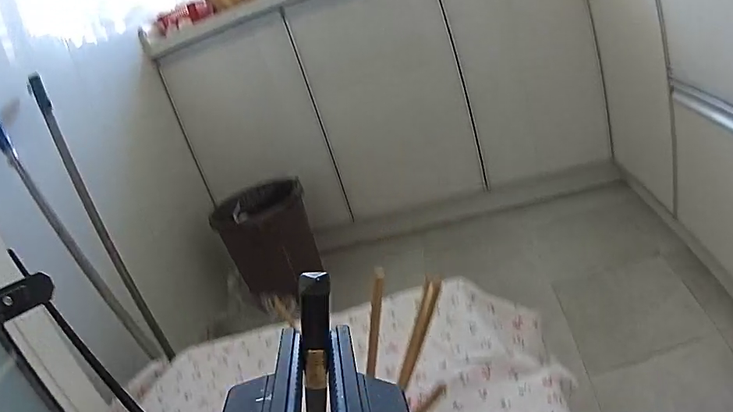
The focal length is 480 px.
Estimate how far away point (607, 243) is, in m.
1.028
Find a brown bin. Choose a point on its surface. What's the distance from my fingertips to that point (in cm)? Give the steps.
Where the fingertips would meet: pixel (319, 359), depth ≈ 12.9 cm
Brown bin: pixel (261, 222), depth ≈ 112.4 cm
Ahead = object depth - fingertip depth = 112.4 - 12.9 = 99.5 cm
Right of the fingertips ≈ -12.8 cm
Down from the fingertips ≈ -4.5 cm
Distance = √(ahead² + right² + down²) = √(99.5² + (-12.8)² + (-4.5)²) = 100.4 cm
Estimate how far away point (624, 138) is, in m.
1.070
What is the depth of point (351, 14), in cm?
113.7
